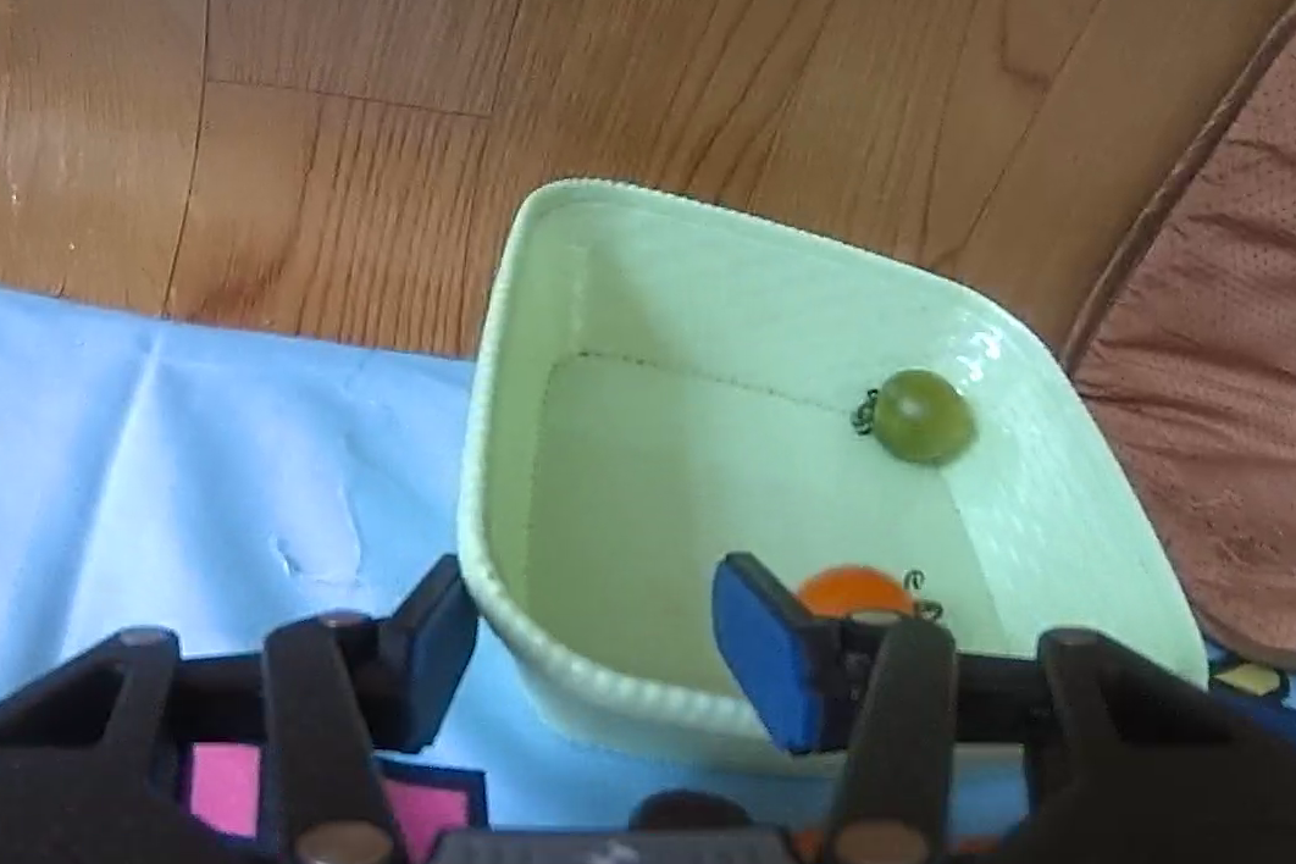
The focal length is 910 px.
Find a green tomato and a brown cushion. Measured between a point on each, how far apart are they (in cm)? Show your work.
Green tomato: at (918, 414), depth ~ 27.5 cm
Brown cushion: at (1270, 337), depth ~ 34.4 cm
Gap across the image ~ 21.4 cm
Depth gap = 34.4 - 27.5 = 6.9 cm
Straight-line distance = sqrt(gap across the image**2 + depth gap**2) = sqrt(21.4**2 + 6.9**2) = 22.5 cm
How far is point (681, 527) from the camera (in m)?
0.24
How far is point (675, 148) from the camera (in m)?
0.28
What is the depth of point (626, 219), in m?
0.27
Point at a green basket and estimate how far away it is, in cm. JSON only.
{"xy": [674, 370], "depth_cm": 28.2}
